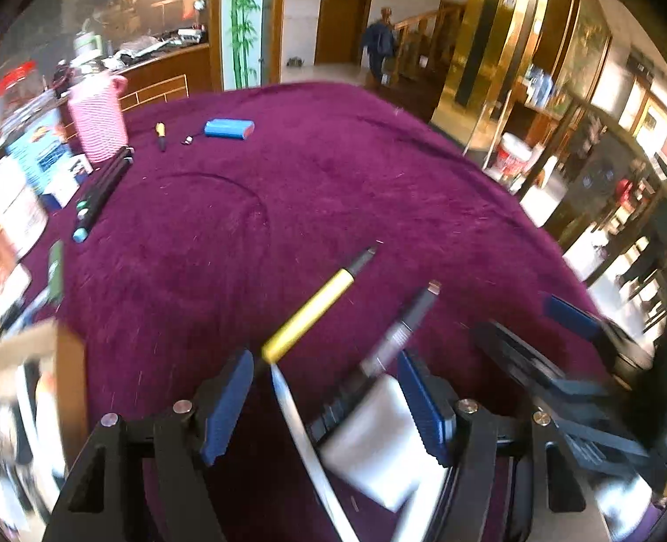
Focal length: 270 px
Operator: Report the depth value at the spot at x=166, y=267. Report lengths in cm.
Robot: approx. 18cm
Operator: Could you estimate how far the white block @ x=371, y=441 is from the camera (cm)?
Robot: approx. 11cm
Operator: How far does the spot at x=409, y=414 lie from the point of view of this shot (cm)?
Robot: approx. 12cm
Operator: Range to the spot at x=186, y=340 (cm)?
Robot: approx. 15cm
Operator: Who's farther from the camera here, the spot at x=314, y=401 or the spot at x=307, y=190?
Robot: the spot at x=307, y=190
